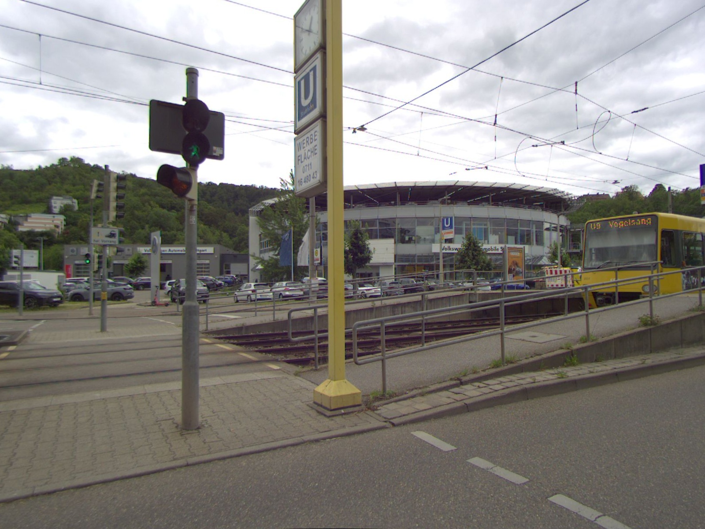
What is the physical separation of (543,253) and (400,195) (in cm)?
2091

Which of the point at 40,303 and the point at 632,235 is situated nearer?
the point at 632,235

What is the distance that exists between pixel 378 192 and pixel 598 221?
47159 mm

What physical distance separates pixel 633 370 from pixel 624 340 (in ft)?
4.00

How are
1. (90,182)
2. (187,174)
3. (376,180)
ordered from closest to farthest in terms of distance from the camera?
1. (187,174)
2. (90,182)
3. (376,180)

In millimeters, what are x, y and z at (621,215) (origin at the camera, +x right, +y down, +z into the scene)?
(8982, -1567, 14884)

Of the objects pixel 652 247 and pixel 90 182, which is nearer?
pixel 652 247

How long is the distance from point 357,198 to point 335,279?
61494 millimetres

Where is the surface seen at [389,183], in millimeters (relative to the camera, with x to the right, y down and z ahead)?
(4590, -9699, 54275)

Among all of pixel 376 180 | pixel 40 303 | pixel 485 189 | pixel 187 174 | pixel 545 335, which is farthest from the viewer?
pixel 485 189

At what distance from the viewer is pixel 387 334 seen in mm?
11535

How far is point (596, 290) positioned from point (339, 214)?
12761mm

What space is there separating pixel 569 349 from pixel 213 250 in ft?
241

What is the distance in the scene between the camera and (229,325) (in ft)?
41.8

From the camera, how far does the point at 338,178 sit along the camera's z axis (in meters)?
4.96

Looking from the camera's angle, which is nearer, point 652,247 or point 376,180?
point 652,247

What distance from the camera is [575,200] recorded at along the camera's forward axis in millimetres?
69413

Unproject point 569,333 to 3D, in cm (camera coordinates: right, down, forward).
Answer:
(382, 117, 783)

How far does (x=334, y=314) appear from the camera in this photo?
4791 millimetres

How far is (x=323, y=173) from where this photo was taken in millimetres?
4965

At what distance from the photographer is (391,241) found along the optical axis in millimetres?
52001

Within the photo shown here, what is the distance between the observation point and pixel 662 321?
8581 mm

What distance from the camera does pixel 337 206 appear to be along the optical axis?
4.84 meters
